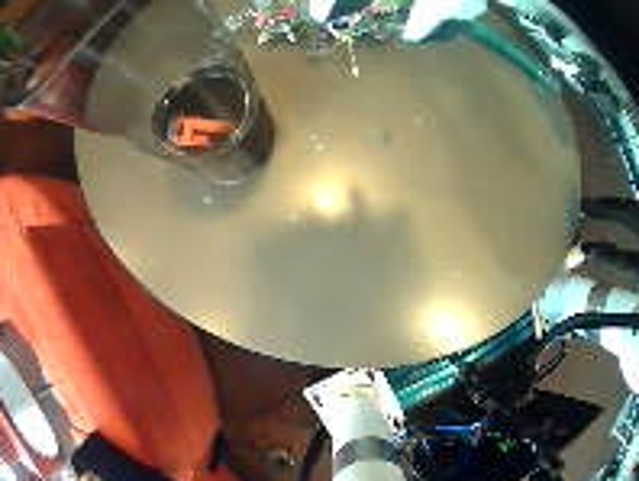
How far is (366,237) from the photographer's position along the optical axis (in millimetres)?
307

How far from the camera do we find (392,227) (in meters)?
0.308

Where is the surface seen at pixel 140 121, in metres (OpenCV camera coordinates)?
(-0.110, -0.091, 0.134)

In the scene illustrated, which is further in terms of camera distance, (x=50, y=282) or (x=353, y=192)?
(x=50, y=282)

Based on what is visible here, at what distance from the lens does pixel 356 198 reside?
30.9cm

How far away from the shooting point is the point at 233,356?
95.4cm

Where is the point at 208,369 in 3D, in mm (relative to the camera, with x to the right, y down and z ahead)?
(-495, 564, 895)

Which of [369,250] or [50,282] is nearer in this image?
[369,250]

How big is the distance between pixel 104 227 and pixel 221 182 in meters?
0.215

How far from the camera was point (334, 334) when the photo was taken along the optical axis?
0.301 metres

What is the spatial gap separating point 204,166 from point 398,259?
24.1cm

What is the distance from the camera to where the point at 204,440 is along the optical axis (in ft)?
2.357

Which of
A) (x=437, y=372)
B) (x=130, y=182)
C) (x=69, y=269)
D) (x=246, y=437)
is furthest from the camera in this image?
(x=246, y=437)

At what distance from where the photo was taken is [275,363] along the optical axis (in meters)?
0.962

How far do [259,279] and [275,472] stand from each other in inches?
55.47

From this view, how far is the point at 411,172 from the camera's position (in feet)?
1.022

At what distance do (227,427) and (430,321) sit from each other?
4.042ft

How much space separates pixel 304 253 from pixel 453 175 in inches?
8.63

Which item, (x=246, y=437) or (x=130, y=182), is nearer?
(x=130, y=182)

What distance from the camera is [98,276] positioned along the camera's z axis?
591 mm

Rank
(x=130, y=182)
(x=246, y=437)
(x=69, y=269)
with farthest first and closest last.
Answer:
(x=246, y=437) > (x=69, y=269) > (x=130, y=182)

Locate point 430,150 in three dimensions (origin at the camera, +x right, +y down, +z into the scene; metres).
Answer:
(0.144, -0.122, 0.314)

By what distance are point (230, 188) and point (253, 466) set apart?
4.886 feet
